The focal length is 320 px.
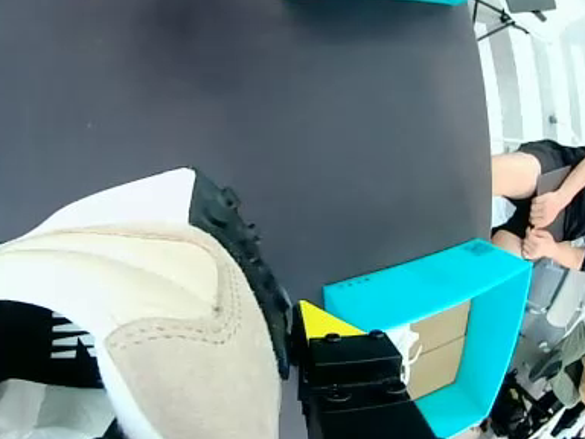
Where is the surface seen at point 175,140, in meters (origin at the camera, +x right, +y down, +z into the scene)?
(-0.144, -0.096, 0.371)

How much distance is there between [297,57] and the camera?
1.229 ft

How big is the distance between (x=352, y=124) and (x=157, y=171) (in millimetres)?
263

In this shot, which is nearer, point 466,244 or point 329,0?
point 329,0

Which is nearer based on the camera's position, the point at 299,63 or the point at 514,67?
the point at 299,63

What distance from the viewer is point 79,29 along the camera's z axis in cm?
30.0

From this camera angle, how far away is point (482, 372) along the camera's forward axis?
1.685ft

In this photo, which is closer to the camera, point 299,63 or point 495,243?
point 299,63

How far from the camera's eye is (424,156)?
449 mm

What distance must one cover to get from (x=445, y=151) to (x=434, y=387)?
20.12 inches

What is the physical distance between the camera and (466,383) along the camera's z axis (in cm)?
56.5

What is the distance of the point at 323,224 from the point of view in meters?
0.441

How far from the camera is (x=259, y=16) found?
1.148 feet

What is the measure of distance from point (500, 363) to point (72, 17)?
2.906 ft

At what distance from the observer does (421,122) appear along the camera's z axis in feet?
1.424

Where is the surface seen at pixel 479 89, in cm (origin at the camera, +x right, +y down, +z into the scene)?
(32.0, -20.9, 44.3)

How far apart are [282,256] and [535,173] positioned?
0.843m
